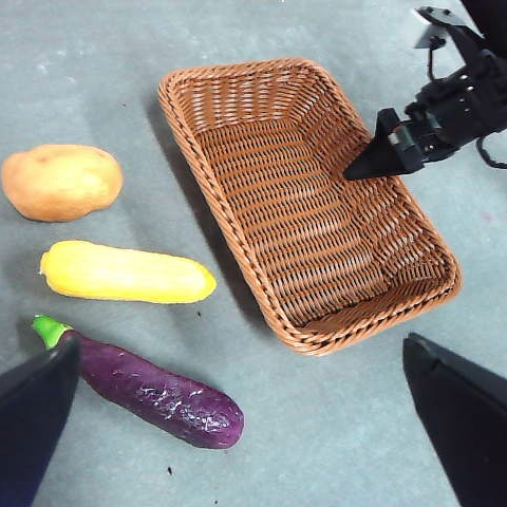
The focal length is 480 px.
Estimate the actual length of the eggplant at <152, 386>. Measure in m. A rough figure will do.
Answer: approx. 0.15 m
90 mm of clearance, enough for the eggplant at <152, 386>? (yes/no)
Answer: yes
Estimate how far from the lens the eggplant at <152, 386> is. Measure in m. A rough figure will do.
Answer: approx. 0.33 m
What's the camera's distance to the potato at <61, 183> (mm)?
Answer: approx. 376 mm
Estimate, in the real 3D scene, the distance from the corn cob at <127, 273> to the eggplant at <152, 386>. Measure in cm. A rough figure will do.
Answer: approx. 9 cm
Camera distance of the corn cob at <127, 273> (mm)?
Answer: approx. 368 mm
